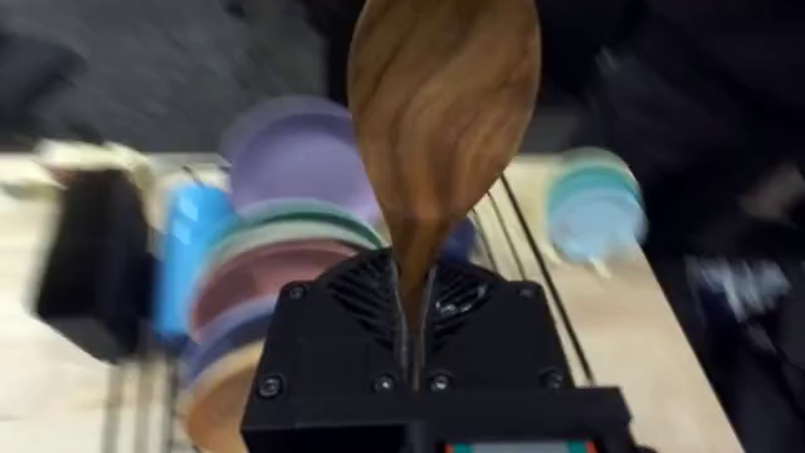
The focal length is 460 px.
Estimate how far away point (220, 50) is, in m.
2.05
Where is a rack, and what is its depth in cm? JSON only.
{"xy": [546, 272], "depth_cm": 57.9}
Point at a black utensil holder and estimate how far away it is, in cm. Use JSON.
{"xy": [93, 257], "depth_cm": 37.3}
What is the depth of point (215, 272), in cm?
36.9
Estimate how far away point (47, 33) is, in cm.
191.7
